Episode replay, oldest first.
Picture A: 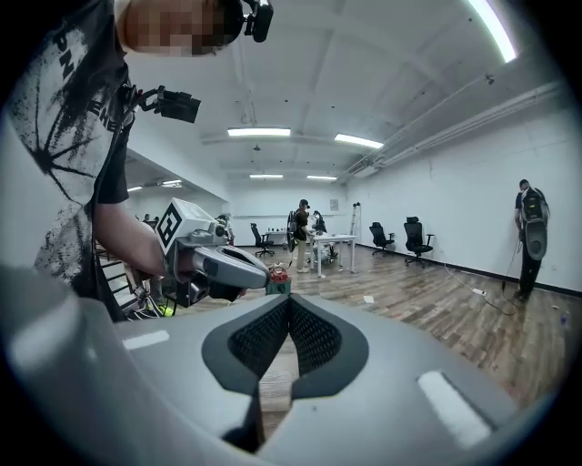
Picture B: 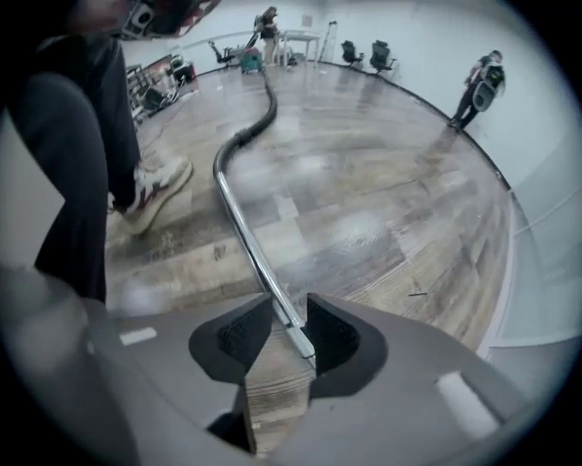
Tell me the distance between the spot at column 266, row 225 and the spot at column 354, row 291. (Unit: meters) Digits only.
0.23
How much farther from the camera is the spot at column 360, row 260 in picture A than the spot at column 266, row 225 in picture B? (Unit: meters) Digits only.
3.16
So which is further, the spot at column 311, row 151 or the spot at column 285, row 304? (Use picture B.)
spot at column 311, row 151
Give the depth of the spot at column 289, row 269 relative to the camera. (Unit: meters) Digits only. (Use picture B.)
0.27
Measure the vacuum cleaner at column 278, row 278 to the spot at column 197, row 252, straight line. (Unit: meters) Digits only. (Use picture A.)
1.54
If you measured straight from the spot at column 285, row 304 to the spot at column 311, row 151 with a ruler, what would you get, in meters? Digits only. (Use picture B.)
0.45
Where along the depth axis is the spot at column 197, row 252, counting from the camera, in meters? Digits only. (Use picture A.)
0.18
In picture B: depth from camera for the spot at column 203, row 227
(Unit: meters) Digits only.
0.30
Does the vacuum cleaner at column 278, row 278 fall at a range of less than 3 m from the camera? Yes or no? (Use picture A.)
yes
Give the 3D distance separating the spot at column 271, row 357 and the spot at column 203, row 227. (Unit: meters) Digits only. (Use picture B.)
0.31
